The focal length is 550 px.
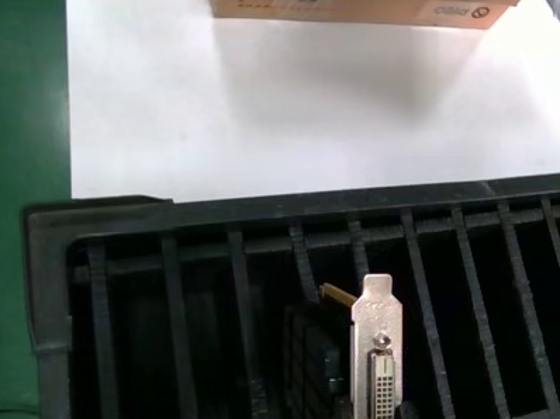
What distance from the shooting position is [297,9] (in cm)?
53.0

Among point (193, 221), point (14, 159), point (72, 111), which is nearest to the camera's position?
point (193, 221)

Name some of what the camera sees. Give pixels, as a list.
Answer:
- graphics card (379,378)

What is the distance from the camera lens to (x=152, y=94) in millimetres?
501

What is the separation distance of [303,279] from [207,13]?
302mm

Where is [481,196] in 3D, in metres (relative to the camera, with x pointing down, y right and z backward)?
(-0.009, 0.138, -0.365)

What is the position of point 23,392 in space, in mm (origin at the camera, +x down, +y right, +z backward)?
(330, -457, -1039)

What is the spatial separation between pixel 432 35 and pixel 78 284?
440mm

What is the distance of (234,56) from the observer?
0.527m

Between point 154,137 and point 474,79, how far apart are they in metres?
0.337

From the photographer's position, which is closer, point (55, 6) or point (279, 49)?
point (279, 49)

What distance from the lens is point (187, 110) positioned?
503 millimetres

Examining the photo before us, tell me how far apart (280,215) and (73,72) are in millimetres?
261

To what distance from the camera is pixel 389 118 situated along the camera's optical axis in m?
0.542

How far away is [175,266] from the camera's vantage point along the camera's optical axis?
34.2 cm

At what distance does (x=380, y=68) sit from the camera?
556 mm

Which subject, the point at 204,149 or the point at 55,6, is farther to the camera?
the point at 55,6

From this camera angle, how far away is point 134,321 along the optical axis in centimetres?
38.2
